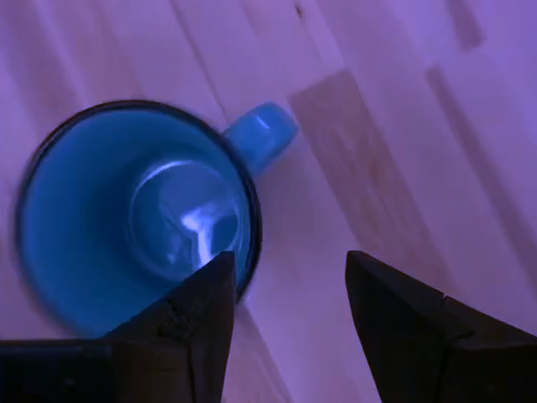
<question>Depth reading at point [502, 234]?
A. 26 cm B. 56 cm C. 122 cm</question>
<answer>A.</answer>
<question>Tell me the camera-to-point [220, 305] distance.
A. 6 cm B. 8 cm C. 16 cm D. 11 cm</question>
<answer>B.</answer>
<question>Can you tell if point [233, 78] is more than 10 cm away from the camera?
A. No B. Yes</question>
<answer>B.</answer>
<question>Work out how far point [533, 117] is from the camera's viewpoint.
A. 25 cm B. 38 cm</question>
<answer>A.</answer>
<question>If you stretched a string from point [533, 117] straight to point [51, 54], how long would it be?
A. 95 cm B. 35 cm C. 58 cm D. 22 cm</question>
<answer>B.</answer>
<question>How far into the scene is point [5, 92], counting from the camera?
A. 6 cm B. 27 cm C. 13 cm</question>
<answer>B.</answer>
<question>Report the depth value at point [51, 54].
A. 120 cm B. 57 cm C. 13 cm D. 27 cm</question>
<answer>D.</answer>
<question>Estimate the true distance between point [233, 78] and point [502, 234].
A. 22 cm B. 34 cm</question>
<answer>A.</answer>
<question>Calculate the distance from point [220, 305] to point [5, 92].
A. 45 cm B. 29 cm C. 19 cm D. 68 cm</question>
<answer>B.</answer>
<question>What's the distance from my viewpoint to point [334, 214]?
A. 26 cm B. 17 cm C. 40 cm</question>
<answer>A.</answer>
